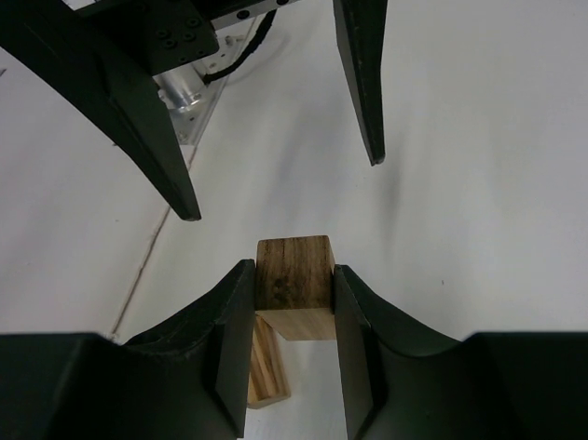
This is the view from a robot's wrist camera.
| range to pixel column 183, row 175 | 17.7 centimeters |
| pixel column 526, row 301 vs pixel column 391, row 43 farther | Pixel column 391, row 43 |
| pixel column 572, row 20 camera depth | 38.1 centimeters |
| distance camera to pixel column 77, row 329 | 35.2 centimeters |
